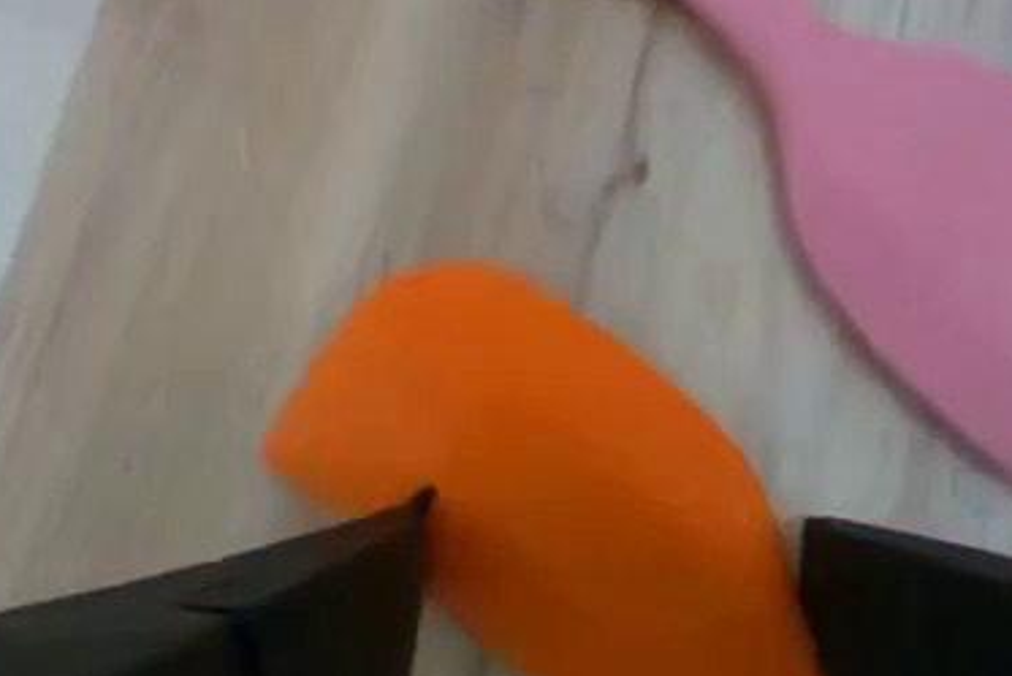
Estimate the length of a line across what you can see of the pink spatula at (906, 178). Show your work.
Real span ≈ 3.4 cm
Endpoints: (818, 275), (1001, 75)
Span in the image = sqrt((1001 - 818)^2 + (275 - 75)^2) = 271 px
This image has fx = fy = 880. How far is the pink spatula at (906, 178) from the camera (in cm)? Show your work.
Distance from the camera = focal length * real span / span in the image = 880 * 3.4 / 271 = 11.0 cm
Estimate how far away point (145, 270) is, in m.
0.106
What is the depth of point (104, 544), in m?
0.104
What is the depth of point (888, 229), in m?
0.108
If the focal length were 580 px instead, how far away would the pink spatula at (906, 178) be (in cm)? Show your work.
Distance from the camera = focal length * real span / span in the image = 580 * 3.4 / 271 = 7.3 cm
